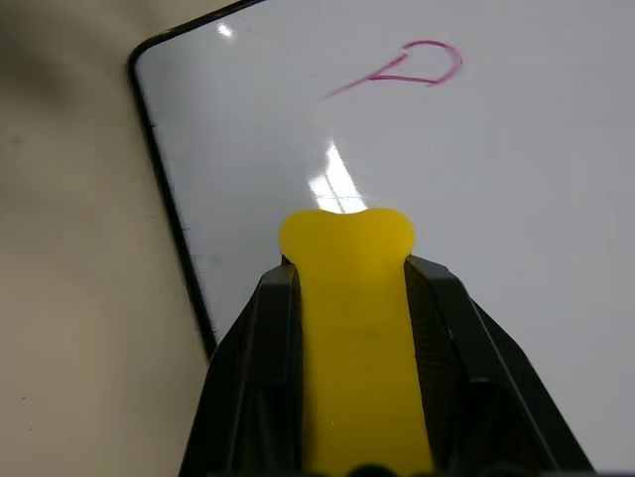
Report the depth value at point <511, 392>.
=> approximately 6.0cm
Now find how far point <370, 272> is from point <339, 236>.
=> approximately 1.3cm
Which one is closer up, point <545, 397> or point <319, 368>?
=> point <545, 397>
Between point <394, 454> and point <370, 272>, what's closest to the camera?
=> point <394, 454>
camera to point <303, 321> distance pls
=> approximately 9.1cm
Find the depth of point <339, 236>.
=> approximately 10.3cm
